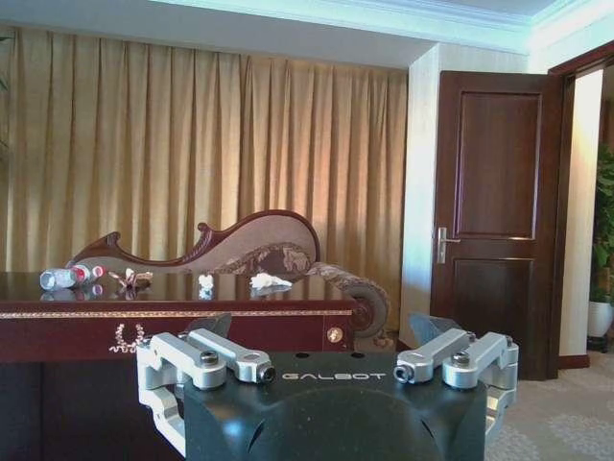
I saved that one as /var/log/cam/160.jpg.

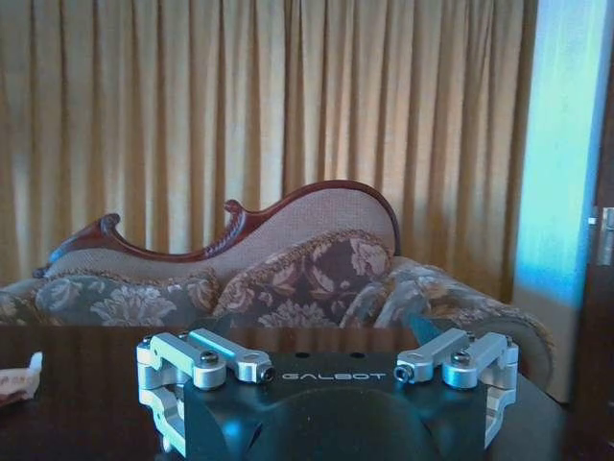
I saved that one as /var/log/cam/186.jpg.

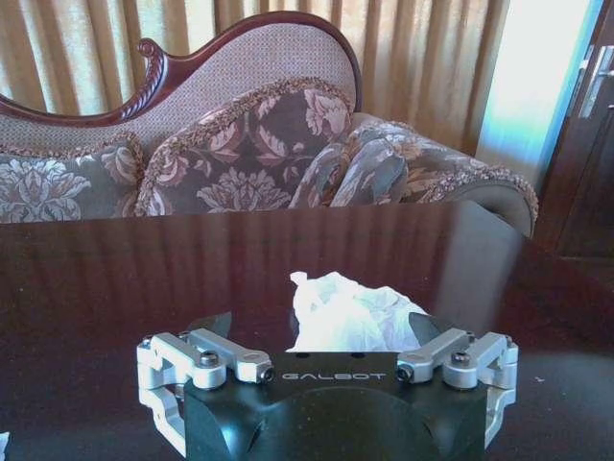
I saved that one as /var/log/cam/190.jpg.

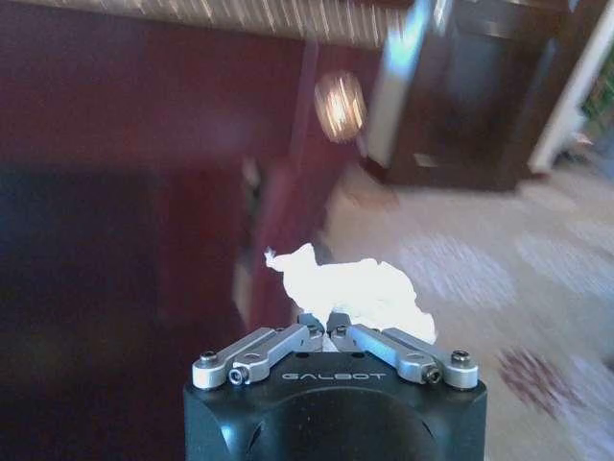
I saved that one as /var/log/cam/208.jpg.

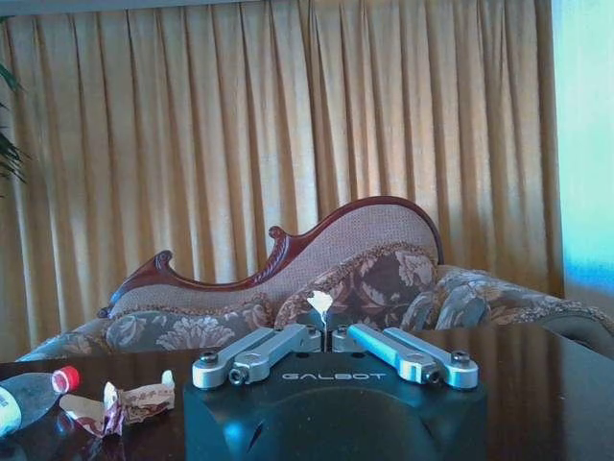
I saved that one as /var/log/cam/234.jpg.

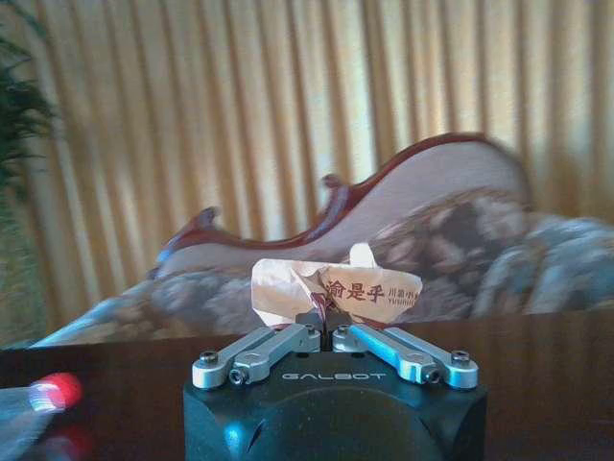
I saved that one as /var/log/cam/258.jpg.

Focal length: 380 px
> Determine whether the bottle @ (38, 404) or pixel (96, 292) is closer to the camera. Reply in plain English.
Closer: the bottle @ (38, 404)
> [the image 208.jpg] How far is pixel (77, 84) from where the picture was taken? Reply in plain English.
Pixel (77, 84) sits about 0.8 ft away.
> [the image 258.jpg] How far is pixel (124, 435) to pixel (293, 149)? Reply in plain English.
Roughly 6.3 ft.
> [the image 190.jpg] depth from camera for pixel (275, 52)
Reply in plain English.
It's roughly 4.5 ft from the lens.
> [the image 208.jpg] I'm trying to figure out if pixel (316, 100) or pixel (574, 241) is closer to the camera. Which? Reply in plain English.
That would be pixel (316, 100).
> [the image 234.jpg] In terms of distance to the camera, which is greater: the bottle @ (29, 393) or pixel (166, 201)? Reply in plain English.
Pixel (166, 201), by depth.
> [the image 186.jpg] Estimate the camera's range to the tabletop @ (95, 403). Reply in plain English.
About 1.3 ft from the camera.
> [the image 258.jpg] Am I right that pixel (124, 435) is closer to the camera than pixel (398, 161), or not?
Yes.
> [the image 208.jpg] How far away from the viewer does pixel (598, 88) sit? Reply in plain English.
Its depth is about 8.2 ft.
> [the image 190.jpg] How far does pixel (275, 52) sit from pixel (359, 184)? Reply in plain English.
Around 2.7 ft, point to point.
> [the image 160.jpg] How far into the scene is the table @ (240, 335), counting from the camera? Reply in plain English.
The table @ (240, 335) sits about 3.3 ft away.
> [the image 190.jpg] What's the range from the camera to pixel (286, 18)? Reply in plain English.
Its depth is about 4.5 ft.
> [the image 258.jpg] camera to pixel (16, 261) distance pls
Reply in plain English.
I'd estimate 5.8 ft.
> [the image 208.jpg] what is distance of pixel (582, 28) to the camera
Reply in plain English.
The camera is 5.6 ft from pixel (582, 28).
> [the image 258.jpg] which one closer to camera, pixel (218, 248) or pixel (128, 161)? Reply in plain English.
Pixel (218, 248) is nearer the lens.
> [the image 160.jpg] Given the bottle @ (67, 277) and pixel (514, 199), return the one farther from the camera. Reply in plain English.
Pixel (514, 199), it's more distant.
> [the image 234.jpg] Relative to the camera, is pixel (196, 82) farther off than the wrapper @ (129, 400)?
Yes.
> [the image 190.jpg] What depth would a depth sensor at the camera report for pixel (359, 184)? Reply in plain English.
It's roughly 2.7 ft from the lens.
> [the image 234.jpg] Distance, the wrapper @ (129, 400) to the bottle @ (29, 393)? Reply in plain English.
About 0.4 ft apart.
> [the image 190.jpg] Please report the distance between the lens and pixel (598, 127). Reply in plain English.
It's roughly 4.5 ft from the lens.
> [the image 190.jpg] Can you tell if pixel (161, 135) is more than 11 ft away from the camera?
No.
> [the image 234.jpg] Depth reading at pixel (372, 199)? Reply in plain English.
Its depth is about 6.1 ft.
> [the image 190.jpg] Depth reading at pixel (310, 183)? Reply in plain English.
It's 3.4 ft away.
